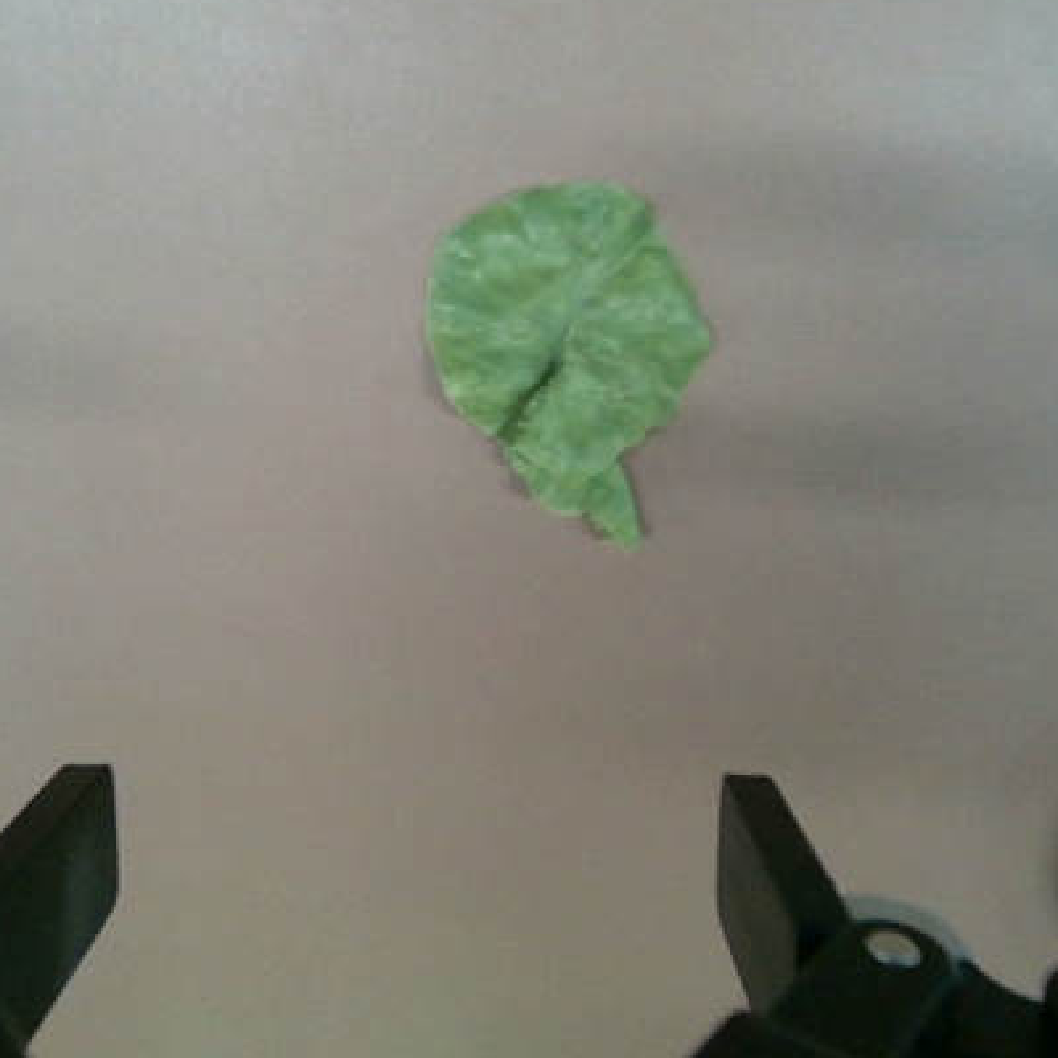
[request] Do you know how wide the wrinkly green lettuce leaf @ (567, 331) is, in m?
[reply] That'd be about 0.107 meters.
